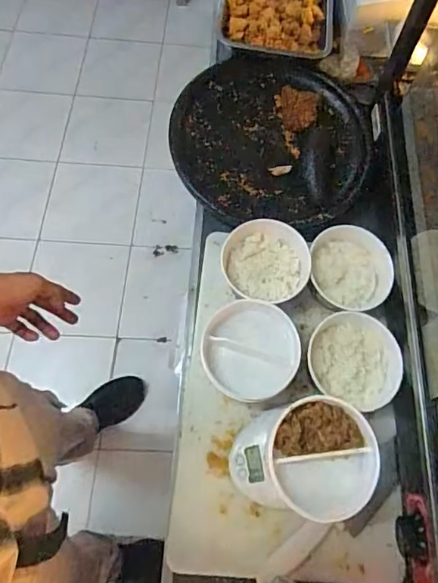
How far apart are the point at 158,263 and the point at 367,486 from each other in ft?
3.723

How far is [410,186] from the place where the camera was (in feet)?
2.447

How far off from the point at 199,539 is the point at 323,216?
464 mm

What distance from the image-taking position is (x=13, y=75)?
6.205 feet

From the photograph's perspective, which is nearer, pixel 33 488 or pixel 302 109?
pixel 33 488

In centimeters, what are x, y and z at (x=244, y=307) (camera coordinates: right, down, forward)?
(3.8, 1.4, 68.6)

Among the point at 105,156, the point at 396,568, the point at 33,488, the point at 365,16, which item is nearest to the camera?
the point at 33,488

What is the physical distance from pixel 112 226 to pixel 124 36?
0.860m

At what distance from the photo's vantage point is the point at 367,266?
0.733 metres

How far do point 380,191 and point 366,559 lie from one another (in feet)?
1.671

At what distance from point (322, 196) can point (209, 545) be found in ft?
1.683

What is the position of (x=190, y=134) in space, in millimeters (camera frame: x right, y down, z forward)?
(-48, -275, 811)

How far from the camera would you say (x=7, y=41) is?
193.6cm

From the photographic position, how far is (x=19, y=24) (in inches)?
76.69

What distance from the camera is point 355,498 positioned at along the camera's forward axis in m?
0.602

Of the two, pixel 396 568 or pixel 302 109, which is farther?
pixel 302 109

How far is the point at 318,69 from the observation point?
84.2 cm

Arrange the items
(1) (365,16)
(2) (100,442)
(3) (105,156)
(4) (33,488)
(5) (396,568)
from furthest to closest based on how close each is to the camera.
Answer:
(3) (105,156) > (2) (100,442) > (1) (365,16) > (5) (396,568) > (4) (33,488)

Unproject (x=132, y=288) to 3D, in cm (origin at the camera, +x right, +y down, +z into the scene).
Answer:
(-26.5, -2.9, 160.4)

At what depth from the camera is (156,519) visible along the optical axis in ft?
4.578

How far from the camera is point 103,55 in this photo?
1.896 meters

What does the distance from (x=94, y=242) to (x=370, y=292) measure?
1.139 meters
